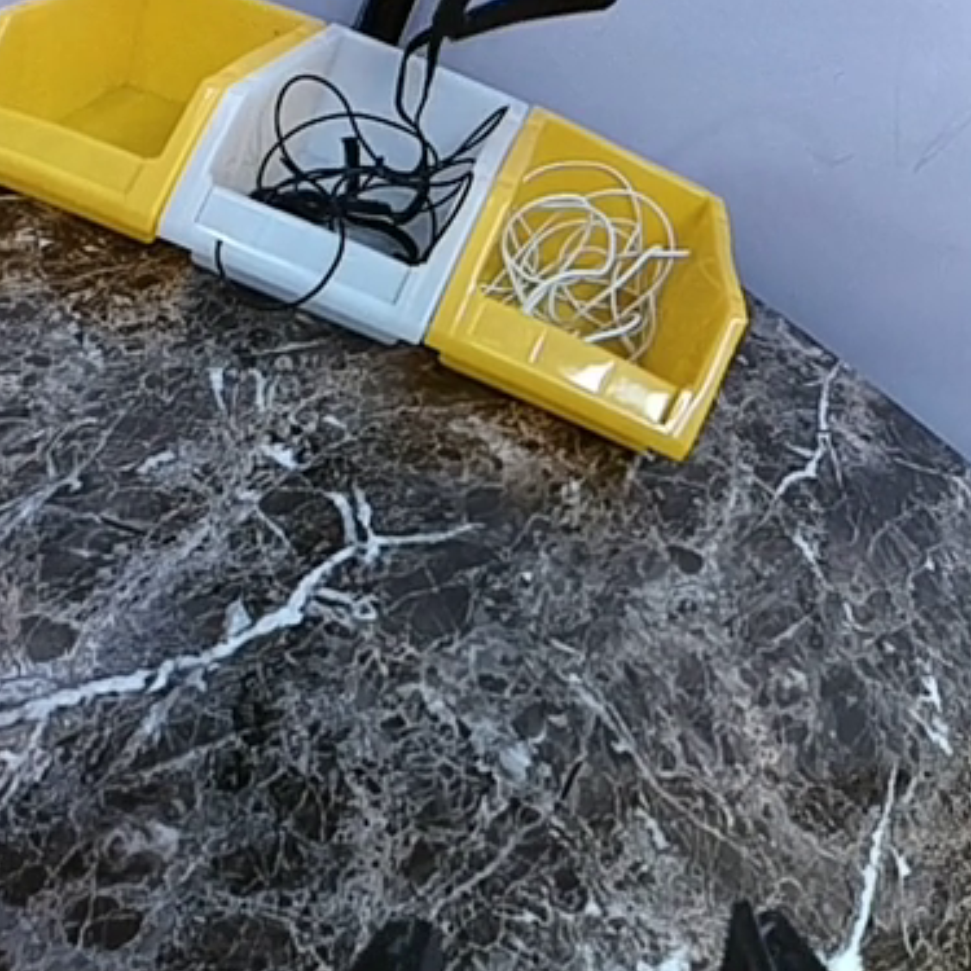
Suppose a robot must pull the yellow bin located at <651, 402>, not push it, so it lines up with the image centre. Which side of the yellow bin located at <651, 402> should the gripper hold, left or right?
left
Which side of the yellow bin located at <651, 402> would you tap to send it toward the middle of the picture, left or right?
right
